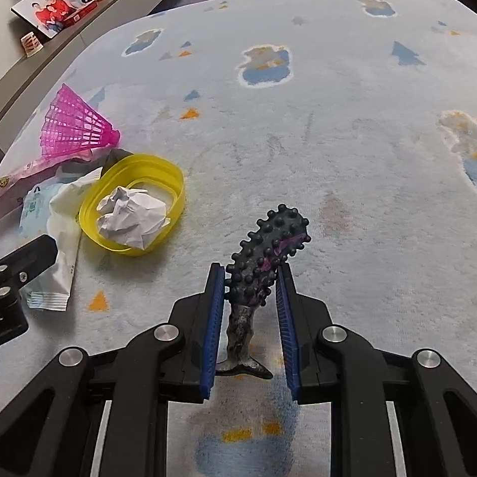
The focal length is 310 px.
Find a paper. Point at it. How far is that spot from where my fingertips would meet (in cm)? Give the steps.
Where the fingertips would meet: at (251, 289), depth ≈ 12.9 cm
Paper: at (131, 220), depth ≈ 16.5 cm
Ahead = object depth − fingertip depth = 16.5 − 12.9 = 3.6 cm
Right of the fingertips ≈ -6.7 cm
Down from the fingertips ≈ -2.7 cm
Distance = √(ahead² + right² + down²) = √(3.6² + (-6.7)² + (-2.7)²) = 8.1 cm
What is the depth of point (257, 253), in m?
0.121
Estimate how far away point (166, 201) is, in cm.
20.6
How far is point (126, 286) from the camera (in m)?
0.175
